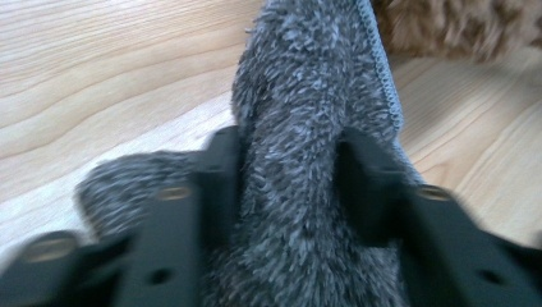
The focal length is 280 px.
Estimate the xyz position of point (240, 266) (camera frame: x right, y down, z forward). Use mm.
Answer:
(-9, 34, 85)

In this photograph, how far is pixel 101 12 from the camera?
5.70 inches

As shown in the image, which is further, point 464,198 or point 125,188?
point 464,198

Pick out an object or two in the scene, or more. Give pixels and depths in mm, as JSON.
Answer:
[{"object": "cloth", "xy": [307, 96], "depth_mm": 93}]

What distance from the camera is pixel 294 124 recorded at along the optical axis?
90 mm

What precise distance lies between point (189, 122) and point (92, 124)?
42mm

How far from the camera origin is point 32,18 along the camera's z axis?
0.13m

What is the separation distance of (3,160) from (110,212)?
0.06m

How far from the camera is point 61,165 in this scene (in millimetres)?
112

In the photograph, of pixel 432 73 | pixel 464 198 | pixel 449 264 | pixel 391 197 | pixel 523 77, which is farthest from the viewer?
pixel 523 77

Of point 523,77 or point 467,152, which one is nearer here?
point 467,152

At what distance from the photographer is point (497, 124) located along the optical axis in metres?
0.19

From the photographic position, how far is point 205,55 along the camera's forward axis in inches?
5.97

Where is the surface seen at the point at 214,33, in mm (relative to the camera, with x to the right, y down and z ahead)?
(-33, -69, 159)

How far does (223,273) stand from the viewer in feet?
0.28

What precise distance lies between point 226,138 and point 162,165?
0.03 metres

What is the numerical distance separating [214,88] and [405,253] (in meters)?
0.12

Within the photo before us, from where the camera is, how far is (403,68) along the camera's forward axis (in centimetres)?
19.1
